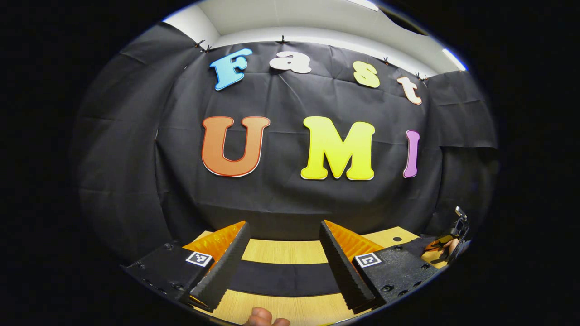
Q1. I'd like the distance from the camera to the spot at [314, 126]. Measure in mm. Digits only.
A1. 580

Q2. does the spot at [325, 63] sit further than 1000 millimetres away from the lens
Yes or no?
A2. No.

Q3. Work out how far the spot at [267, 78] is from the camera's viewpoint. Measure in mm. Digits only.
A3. 609

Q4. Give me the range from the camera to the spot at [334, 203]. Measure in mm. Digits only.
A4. 585

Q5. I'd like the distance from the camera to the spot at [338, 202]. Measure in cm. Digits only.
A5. 59

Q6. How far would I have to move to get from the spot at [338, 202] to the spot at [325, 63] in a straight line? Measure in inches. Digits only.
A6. 34

